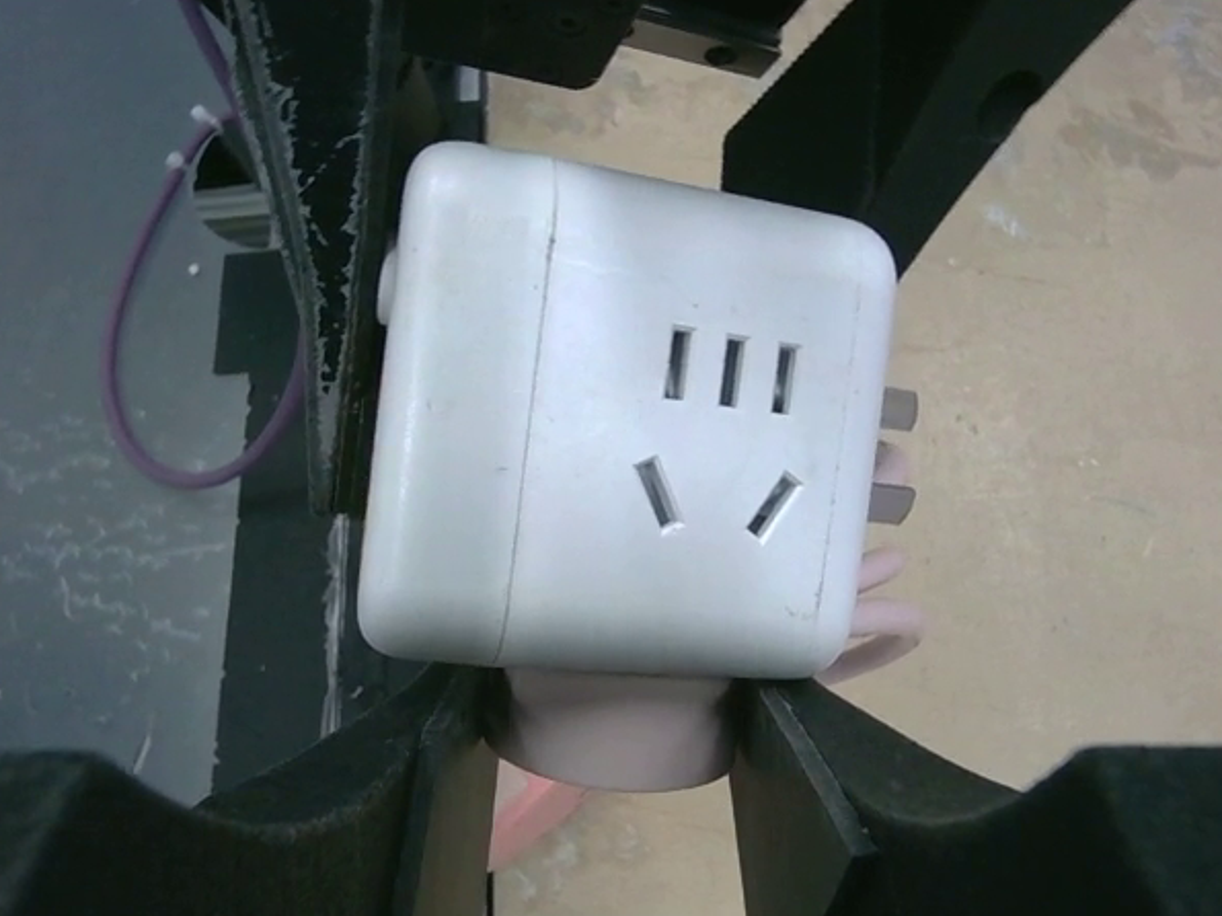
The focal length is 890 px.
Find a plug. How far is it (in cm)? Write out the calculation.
Pixel: (637, 321)
Opposite edges: (599, 673), (648, 178)
Apparent span = √((648 - 599)² + (673 - 178)²) = 497 px
Actual span ≈ 5.5 cm
Depth = focal length · actual span / apparent span = 890 · 5.5 / 497 = 9.8 cm
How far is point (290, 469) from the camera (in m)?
0.400
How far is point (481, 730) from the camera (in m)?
0.113
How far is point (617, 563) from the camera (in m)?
0.097
